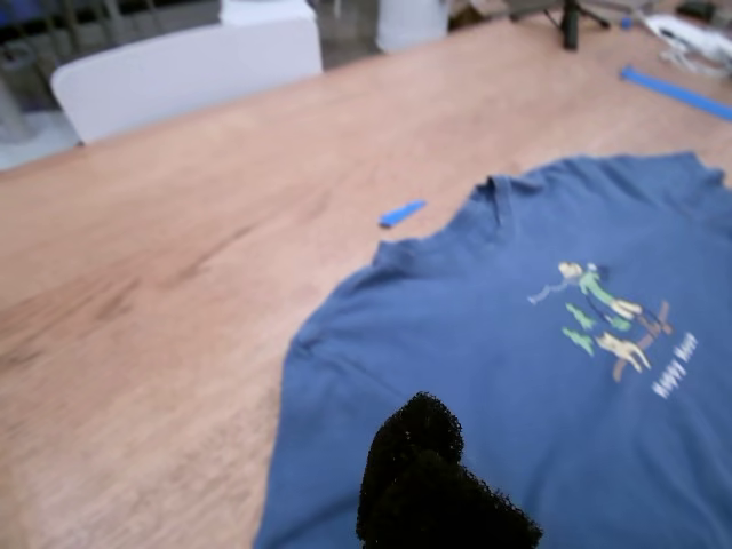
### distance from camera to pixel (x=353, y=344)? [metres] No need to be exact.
0.33

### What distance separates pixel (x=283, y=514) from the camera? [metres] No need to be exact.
0.24

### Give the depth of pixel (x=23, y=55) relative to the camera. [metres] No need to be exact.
1.95

